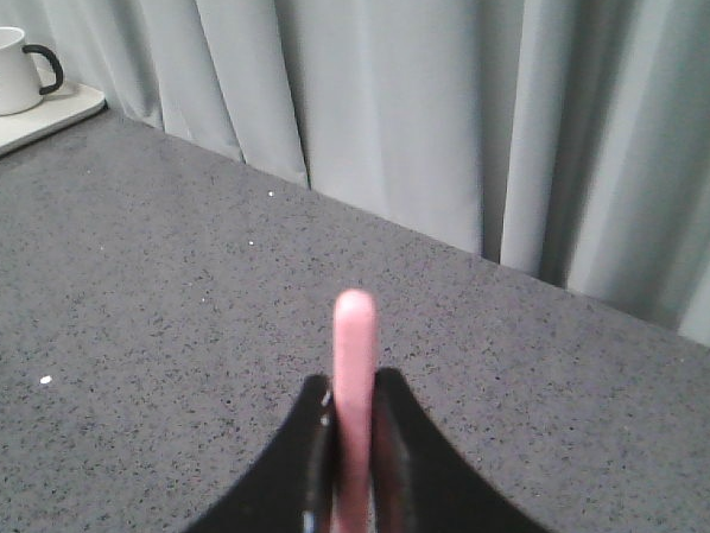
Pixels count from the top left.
measured depth of point x=221, y=329 (mm): 459
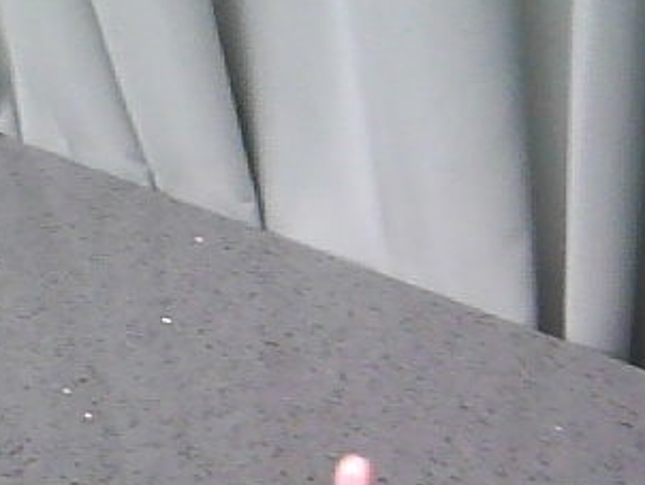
measured depth of point x=509, y=86 (mm): 509
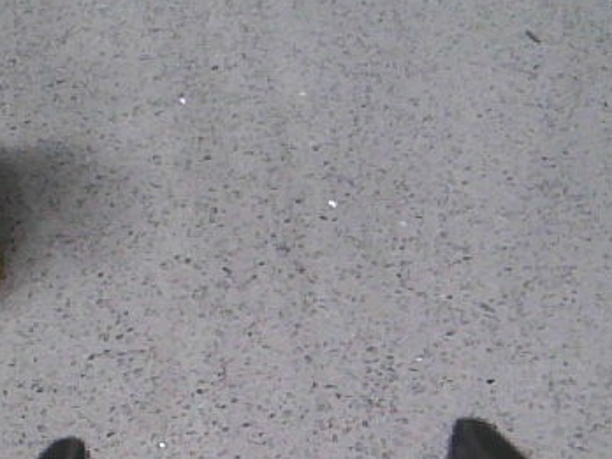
measured depth of point x=23, y=131 (mm): 408
